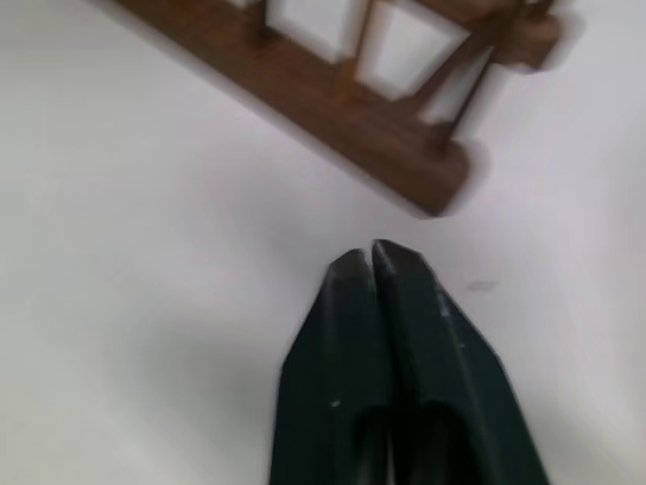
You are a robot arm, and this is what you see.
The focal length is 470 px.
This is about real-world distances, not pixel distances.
Q: Can you estimate how far pixel <451, 33> is from pixel <420, 0>? Roughly is fine.
A: In the real scene, pixel <420, 0> and pixel <451, 33> are separated by 20 mm, point to point.
Q: how much further is pixel <451, 33> than pixel <239, 297> from the cam
Roughly is fine.
A: The camera's distance to pixel <451, 33> is greater than its distance to pixel <239, 297> by 69 mm.
Q: Depth check: is pixel <425, 130> in front of pixel <487, 12> from the camera's point of view? True or false?
A: true
Q: Tell me whether pixel <420, 0> is closer to the camera than pixel <377, 149>. True or false?
A: false
